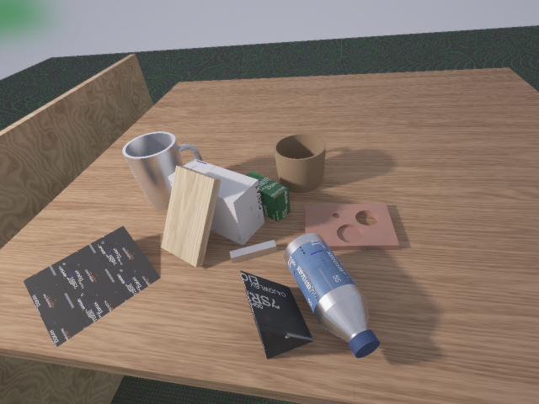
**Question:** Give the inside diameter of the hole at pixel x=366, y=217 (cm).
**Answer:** 3.6 centimetres

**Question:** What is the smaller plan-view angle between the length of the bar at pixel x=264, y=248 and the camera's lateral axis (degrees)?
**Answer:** 15°

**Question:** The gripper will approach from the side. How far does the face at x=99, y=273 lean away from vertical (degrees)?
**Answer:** 72°

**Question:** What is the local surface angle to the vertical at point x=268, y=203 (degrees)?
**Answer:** 0°

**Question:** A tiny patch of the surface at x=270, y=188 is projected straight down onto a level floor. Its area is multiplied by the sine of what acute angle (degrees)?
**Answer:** 90°

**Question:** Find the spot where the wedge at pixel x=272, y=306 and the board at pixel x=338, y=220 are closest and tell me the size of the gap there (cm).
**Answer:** 6.9 centimetres

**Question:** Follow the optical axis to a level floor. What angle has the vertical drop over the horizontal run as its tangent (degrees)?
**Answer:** 40°

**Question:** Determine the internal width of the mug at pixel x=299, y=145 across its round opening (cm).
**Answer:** 8.7 centimetres

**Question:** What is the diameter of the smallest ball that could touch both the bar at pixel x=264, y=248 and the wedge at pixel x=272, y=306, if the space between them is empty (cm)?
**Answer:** 6.8 centimetres

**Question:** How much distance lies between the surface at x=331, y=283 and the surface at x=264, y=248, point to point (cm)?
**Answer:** 14.2 centimetres

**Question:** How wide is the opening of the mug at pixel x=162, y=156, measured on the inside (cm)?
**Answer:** 8.1 centimetres

